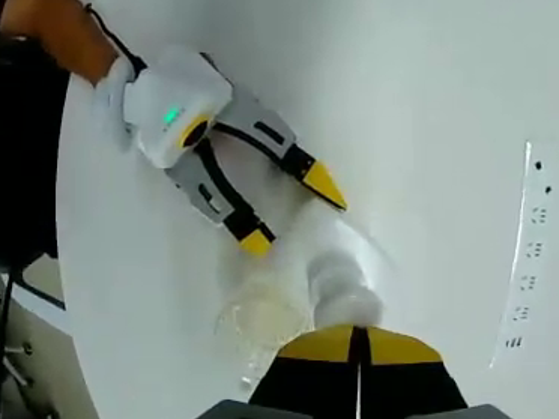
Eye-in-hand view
is the camera less than 0.17 metres away from point (364, 200)
Answer yes or no. no
How far does the camera sit from point (105, 111) in m? Digits only. 0.18
Measure how far point (496, 281) and point (105, 111) are from each other. (in m) Digits only. 0.40
Please verify whether the lens is less than 0.4 metres from point (374, 197). Answer yes or no. yes
What is the distance between the camera and point (404, 24) in m? Digits only. 0.27
Check whether the distance from the camera to point (388, 271) exceeds 0.1 metres. Answer yes or no. yes
0.1 metres — is point (325, 217) closer than that to the camera? Answer yes or no. no
